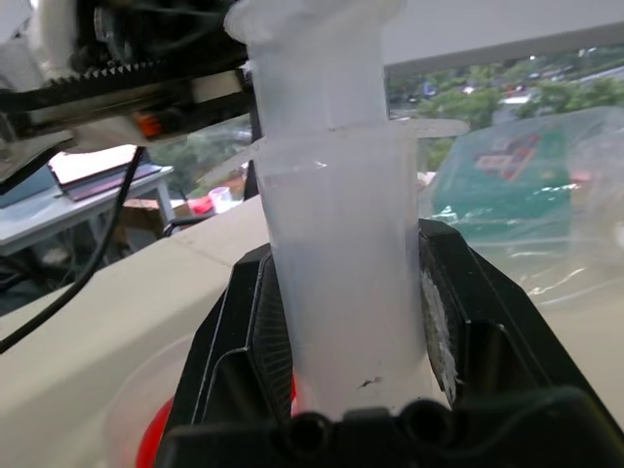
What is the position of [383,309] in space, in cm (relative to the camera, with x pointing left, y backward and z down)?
(-1.6, -7.9, 1.6)

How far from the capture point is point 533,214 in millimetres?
362

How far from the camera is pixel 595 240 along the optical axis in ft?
1.086

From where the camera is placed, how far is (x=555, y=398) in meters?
0.055

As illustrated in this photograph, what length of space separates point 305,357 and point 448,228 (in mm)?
40

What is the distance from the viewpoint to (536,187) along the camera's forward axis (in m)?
0.381

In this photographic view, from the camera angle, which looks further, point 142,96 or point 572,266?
point 572,266

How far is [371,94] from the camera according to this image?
7.6cm

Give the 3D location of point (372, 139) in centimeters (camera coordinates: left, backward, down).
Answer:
(-1.2, -7.1, -1.7)

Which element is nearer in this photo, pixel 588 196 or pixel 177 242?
pixel 588 196

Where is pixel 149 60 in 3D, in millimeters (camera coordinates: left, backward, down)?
(41, -100, -45)

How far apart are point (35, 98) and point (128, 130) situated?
0.034 meters

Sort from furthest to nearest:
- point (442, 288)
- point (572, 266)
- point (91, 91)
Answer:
1. point (572, 266)
2. point (91, 91)
3. point (442, 288)

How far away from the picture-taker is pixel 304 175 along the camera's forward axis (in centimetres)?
7.2

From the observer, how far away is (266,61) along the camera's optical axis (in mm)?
75

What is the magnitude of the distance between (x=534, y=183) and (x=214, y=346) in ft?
1.350

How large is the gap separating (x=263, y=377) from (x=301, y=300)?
2.0 centimetres

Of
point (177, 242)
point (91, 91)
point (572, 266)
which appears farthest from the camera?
point (177, 242)

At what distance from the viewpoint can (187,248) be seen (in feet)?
1.915

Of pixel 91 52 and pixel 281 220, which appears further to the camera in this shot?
pixel 91 52

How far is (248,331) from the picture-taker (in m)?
0.064
